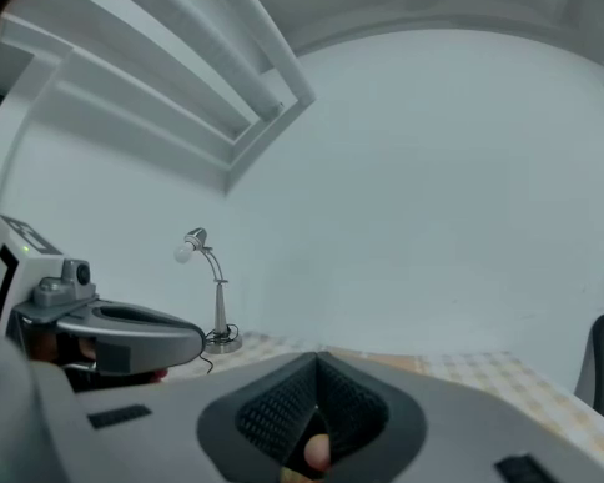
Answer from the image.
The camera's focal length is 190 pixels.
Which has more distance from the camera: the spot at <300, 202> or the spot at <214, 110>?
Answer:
The spot at <214, 110>, it's more distant.
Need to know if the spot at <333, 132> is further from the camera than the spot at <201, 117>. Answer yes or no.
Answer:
no
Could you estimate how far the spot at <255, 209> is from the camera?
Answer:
The spot at <255, 209> sits about 89cm away.
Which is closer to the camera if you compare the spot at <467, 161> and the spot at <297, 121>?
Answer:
The spot at <467, 161> is closest.
